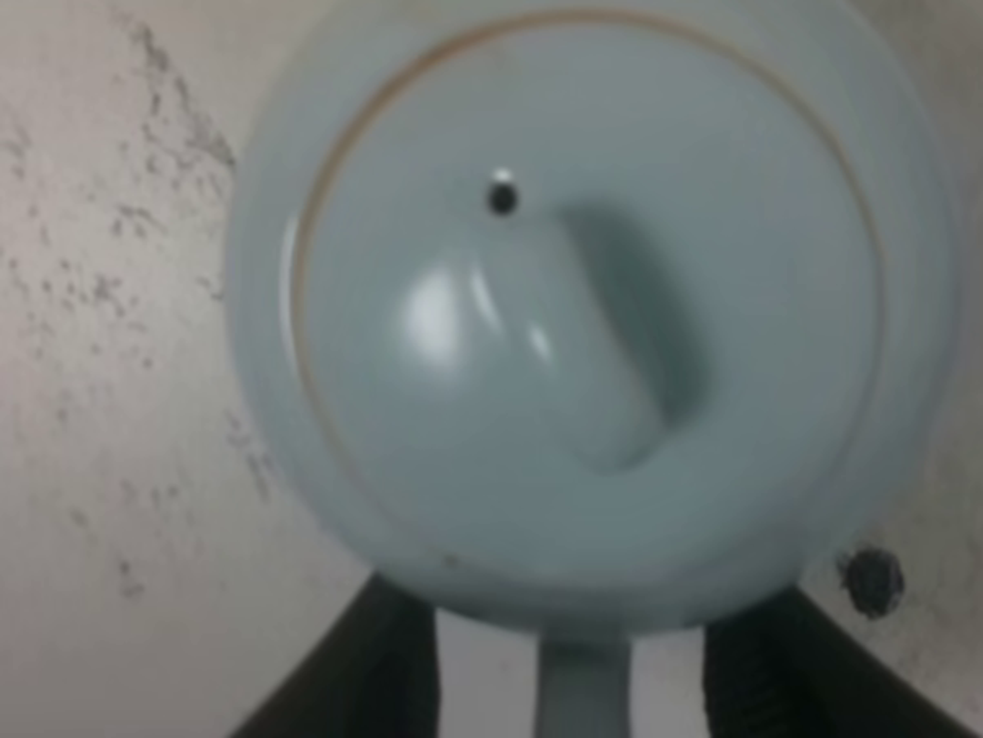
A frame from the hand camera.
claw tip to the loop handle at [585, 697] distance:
20 mm.
